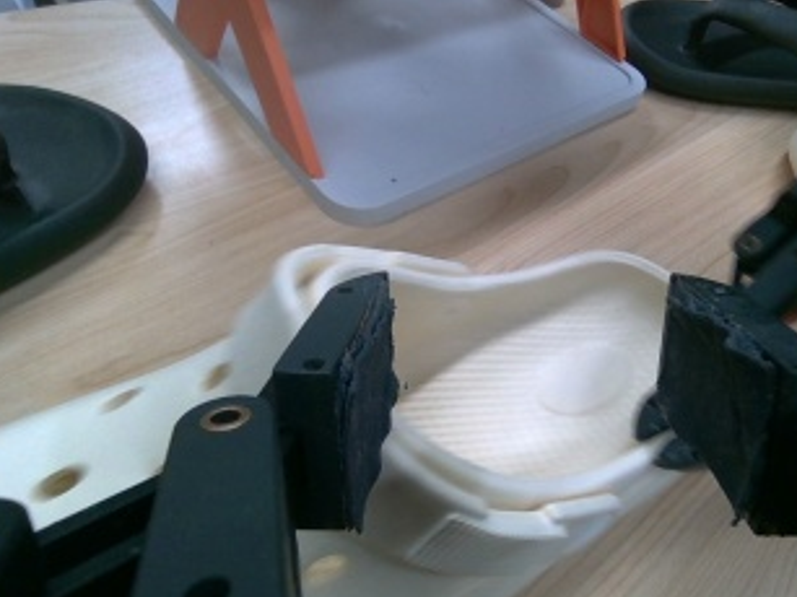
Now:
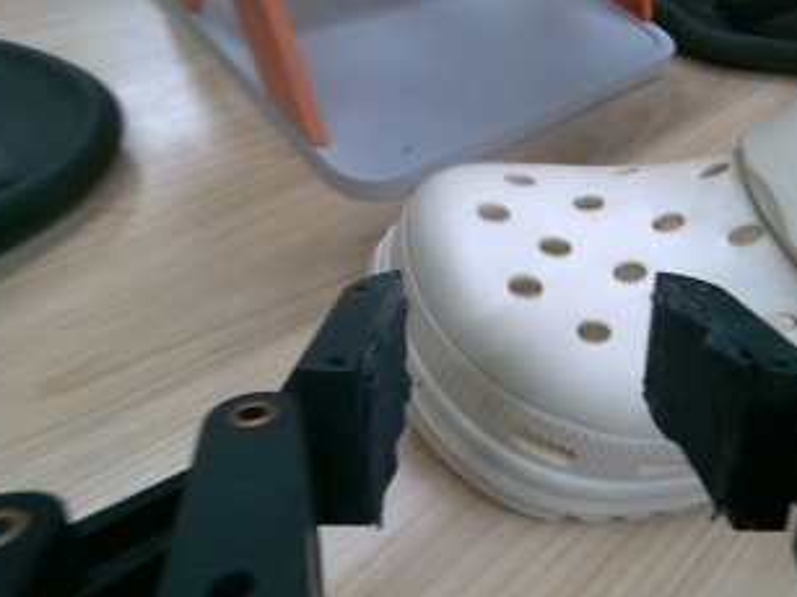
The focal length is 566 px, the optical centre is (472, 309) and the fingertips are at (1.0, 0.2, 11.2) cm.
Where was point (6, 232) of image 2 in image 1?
[46, 252]
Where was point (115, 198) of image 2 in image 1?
[138, 223]
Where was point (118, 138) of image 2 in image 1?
[143, 172]
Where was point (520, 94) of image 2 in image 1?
[500, 129]
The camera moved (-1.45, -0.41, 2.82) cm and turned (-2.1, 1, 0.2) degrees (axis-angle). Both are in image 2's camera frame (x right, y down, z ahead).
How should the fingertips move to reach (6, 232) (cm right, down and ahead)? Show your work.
In image 1: (46, 252)
Lens distortion: small
Without the rotation = (46, 252) rotated by (2.1, -1, -0.2) degrees = (28, 232)
Disparity in x = 28 - 6 = 22 px
Pixels from centre = 28 - 472 = -444 px
Depth = (focal length * move right - pixels from centre * move ahead) / disparity = (566 * (-1.45) - (-444) * 2.82) / 22 = (-820.7 - (-1252.08)) / 22 = 431.38 / 22 = 19.6 cm
Right of the camera: about -16.4 cm
Down from the camera: about -2.7 cm
From the fingertips = (right, down, depth) - fingertips = (-16.4, -2.7, 19.6) - (1.0, 0.2, 11.2) = (-17.4, -2.9, 8.4) cm
Would closing now pinch that exact spot? no
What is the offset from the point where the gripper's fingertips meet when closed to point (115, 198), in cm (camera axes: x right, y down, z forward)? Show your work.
In image 1: (138, 223)
Lens distortion: small
Without the rotation = (138, 223) rotated by (2.1, -1, -0.2) degrees = (122, 202)
Disparity in x = 122 - 115 = 7 px, too small to triangulate
Depth: about 21.3 cm
Right of the camera: about -13.6 cm
Down from the camera: about -4.2 cm
From the fingertips = (right, down, depth) - fingertips = (-13.6, -4.2, 21.3) - (1.0, 0.2, 11.2) = (-14.6, -4.4, 10.1) cm
Would closing now pinch that exact spot? no
